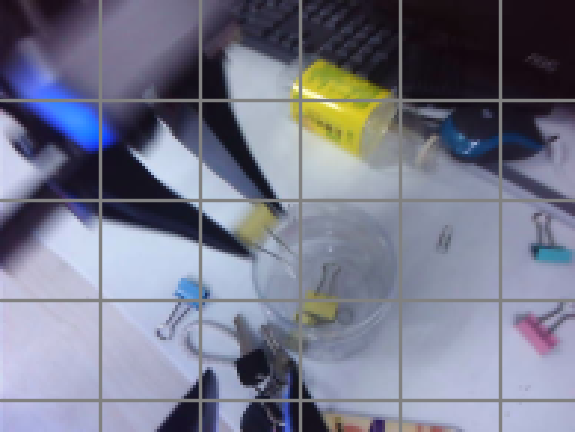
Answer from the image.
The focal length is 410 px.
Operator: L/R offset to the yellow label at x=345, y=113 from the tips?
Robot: 5.1 cm right.
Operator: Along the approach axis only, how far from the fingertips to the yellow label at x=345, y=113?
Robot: Approximately 29.7 cm.
